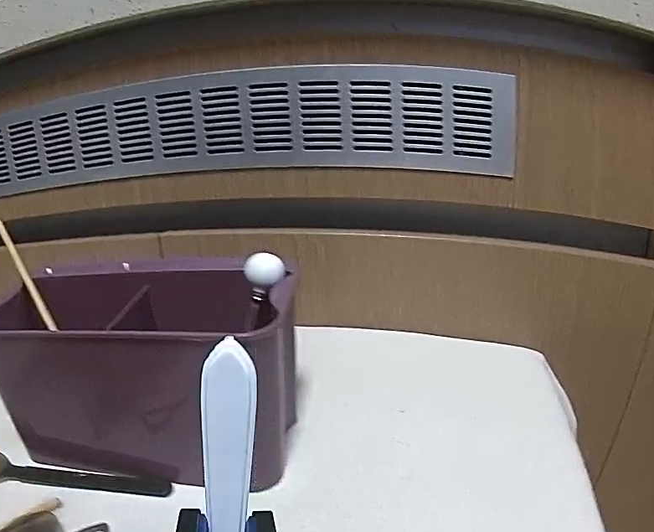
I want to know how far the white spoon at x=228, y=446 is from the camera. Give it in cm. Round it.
10 centimeters
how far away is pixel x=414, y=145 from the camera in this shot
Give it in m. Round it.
0.38 meters
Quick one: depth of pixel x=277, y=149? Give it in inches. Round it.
15 inches
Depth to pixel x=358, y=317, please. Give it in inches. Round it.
17 inches
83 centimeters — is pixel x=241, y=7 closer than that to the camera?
Yes
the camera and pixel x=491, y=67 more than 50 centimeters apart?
No
